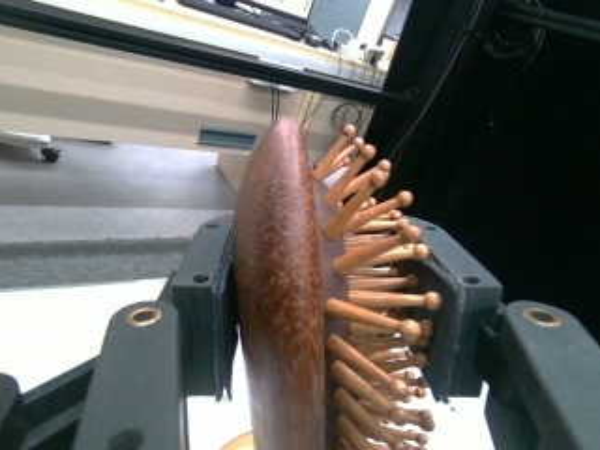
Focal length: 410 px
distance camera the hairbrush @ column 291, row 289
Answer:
Maybe 7.3 centimeters.
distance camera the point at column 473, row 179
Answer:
Maybe 135.4 centimeters.
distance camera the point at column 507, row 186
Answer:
Maybe 126.5 centimeters.
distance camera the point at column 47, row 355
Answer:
Maybe 27.9 centimeters.
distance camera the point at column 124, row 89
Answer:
Maybe 116.2 centimeters.
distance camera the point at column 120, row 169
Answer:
Maybe 172.4 centimeters.
